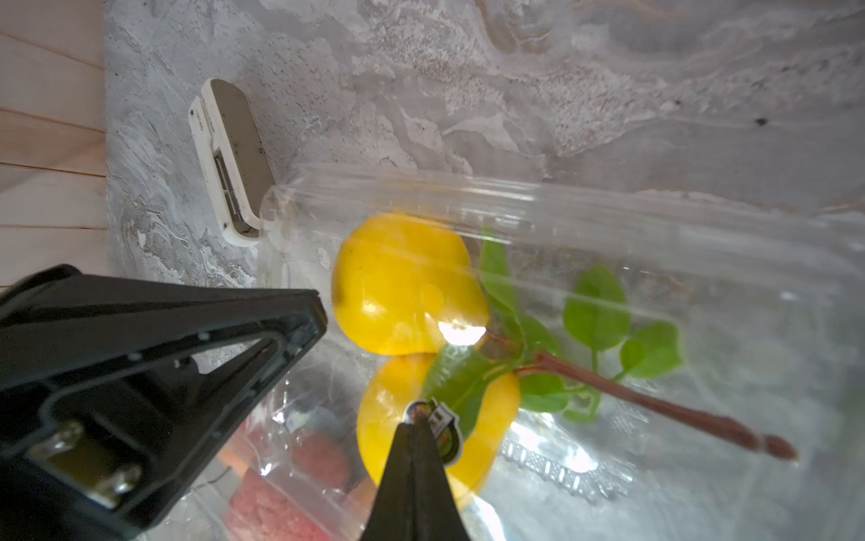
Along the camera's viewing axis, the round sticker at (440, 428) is 4 inches out.
